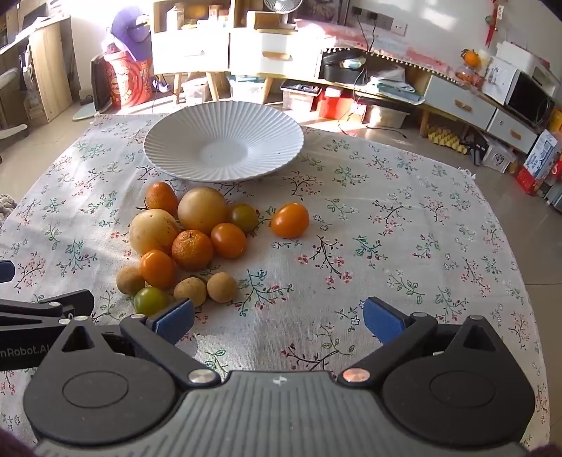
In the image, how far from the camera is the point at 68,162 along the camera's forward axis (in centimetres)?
30.9

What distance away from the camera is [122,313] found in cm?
19.1

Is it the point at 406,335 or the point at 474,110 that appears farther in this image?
the point at 474,110

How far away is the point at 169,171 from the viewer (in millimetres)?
251

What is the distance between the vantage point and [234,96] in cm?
114.5

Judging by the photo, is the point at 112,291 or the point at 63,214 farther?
the point at 63,214

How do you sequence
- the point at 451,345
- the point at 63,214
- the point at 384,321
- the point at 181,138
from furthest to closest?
the point at 181,138 > the point at 63,214 > the point at 384,321 > the point at 451,345

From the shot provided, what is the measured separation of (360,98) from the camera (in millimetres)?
1052

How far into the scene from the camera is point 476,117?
38.67 inches

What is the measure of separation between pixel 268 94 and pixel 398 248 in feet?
3.776

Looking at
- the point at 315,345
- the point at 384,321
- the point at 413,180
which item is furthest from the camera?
the point at 413,180

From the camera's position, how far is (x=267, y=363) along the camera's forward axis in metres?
0.181

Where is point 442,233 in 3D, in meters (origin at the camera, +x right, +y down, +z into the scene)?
(0.216, -0.007, 0.295)

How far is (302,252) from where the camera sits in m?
0.249

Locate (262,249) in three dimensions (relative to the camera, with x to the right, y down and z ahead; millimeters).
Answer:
(-15, 10, 248)

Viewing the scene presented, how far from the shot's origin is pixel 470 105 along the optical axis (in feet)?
3.089

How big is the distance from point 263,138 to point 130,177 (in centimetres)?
18.9

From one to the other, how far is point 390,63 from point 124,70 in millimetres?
1309

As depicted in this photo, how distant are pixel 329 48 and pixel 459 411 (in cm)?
120.5

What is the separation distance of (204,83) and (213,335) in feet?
4.082

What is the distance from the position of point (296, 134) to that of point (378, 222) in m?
0.156

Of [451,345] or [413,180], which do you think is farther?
[413,180]

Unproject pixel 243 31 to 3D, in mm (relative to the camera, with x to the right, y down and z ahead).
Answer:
(-148, -868, 834)
